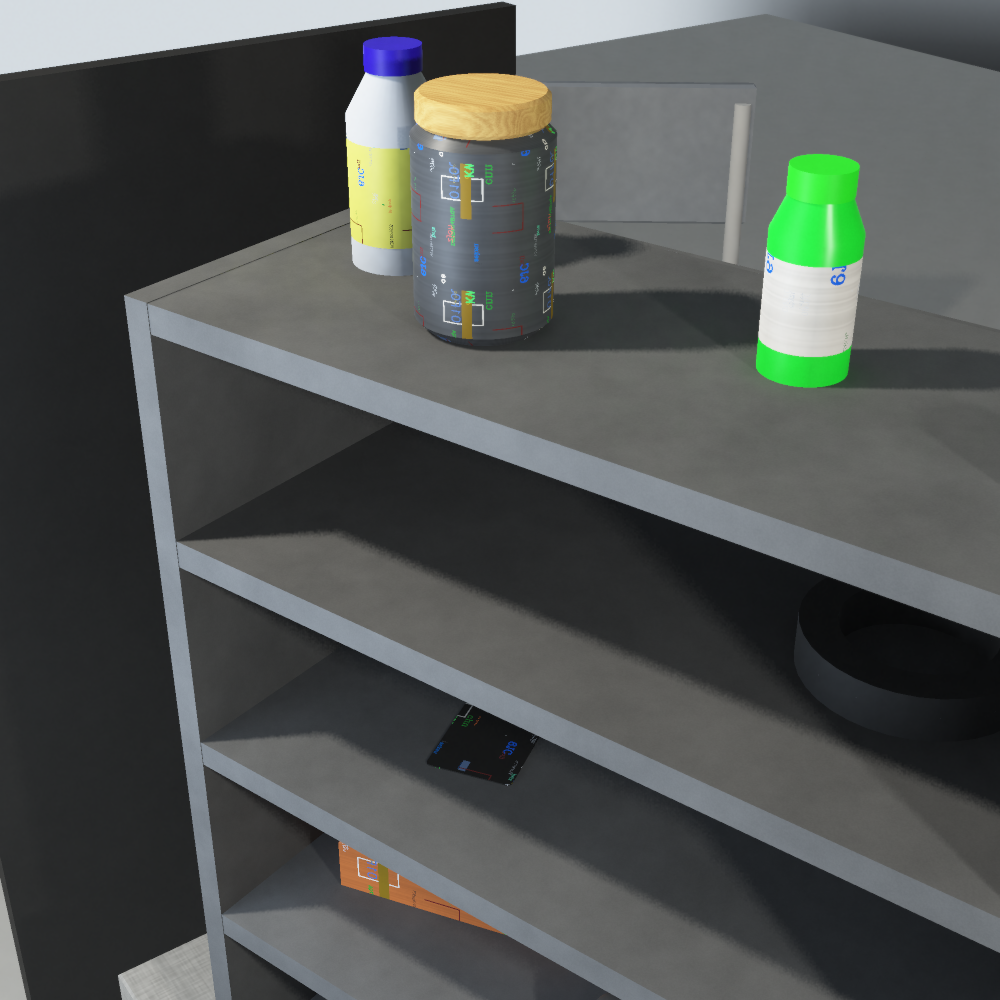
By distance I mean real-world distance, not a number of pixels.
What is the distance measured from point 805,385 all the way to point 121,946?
1.080 meters

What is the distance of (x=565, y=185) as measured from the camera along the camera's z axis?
8.345ft

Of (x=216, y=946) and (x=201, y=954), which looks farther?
(x=201, y=954)

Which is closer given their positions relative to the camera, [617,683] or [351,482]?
[617,683]

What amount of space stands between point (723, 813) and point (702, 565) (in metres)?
0.186

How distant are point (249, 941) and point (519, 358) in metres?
0.467

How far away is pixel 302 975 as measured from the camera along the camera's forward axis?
94.0cm

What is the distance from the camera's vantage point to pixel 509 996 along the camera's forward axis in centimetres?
91.4

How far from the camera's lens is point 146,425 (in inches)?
31.69

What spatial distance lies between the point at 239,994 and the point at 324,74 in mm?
715

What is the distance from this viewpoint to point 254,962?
3.343 feet

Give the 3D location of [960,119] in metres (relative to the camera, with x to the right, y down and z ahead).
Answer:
(1.647, -1.361, 5.375)

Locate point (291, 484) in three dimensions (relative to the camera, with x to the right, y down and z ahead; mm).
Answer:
(-123, -9, 889)

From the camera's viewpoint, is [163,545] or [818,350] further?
[163,545]

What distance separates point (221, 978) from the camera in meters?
1.007

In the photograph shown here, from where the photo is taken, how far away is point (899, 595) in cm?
55.6

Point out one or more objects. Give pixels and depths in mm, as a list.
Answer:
- jar (483, 207): 677 mm
- card (483, 747): 898 mm

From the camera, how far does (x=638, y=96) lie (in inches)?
97.08
